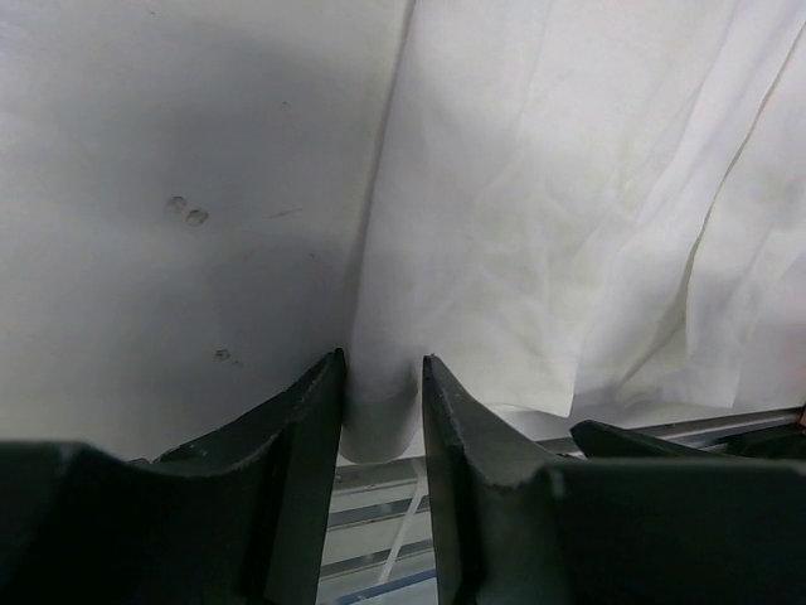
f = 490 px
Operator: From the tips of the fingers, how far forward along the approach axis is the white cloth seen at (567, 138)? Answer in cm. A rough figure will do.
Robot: About 5 centimeters.
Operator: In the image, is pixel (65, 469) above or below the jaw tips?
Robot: In the image, pixel (65, 469) is below the jaw tips.
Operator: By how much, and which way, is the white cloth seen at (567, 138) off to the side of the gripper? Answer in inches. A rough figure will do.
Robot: Looks like 2 inches right.
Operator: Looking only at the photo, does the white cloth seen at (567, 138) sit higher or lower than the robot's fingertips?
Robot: In the photo, the white cloth seen at (567, 138) appears higher than the robot's fingertips.
